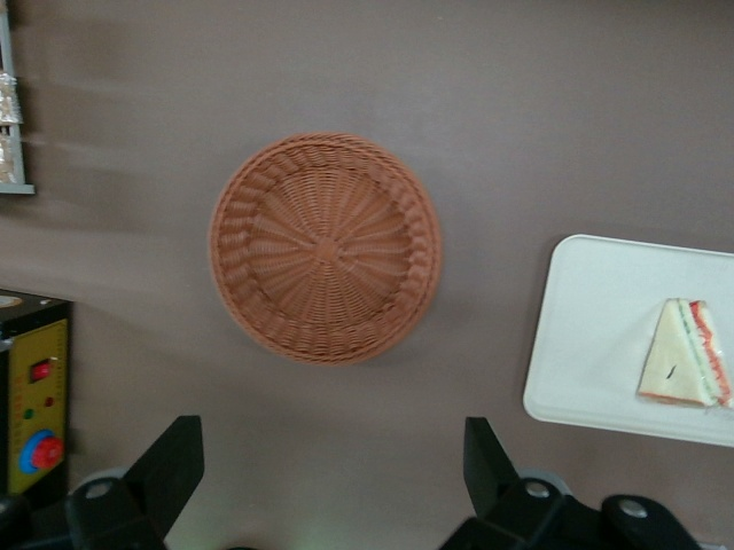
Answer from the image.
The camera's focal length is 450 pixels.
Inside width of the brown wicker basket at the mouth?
~11 inches.
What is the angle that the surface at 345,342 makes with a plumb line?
~41°.
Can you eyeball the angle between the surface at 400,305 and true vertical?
~37°.
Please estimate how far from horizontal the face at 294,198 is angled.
~2°.
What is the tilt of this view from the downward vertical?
~11°.
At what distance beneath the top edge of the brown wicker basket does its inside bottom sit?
~2 inches.
